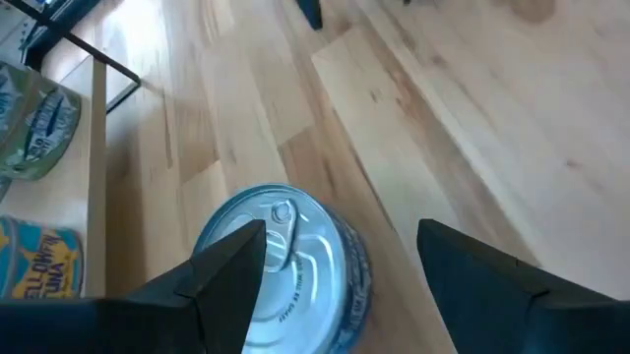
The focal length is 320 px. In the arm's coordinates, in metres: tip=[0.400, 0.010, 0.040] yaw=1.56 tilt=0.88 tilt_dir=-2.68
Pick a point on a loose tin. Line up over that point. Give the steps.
Loose tin: at (295, 270)
Where the gripper would land: (388, 256)
Offset right in the picture ≈ -0.026 m
Offset up in the picture ≈ -0.008 m
Picture right, in the arm's axes = (cos(yaw), sin(yaw)) = (cos(1.56), sin(1.56)) = (0.011, 1.000)
Picture up, in the arm's axes = (-sin(yaw), cos(yaw)) = (-1.000, 0.011)
Move = offset right · picture right + offset up · picture up = -0.026 · (0.011, 1.000) + (-0.008) · (-1.000, 0.011) = (0.008, -0.026) m
Goal = tip + move = (0.400, 0.010) + (0.008, -0.026) = (0.408, -0.016) m
Distance to move = √(0.008² + (-0.026)²) = 0.027 m
Already lined up (within 0.02 m)? 0.027 ≥ 0.02, so no
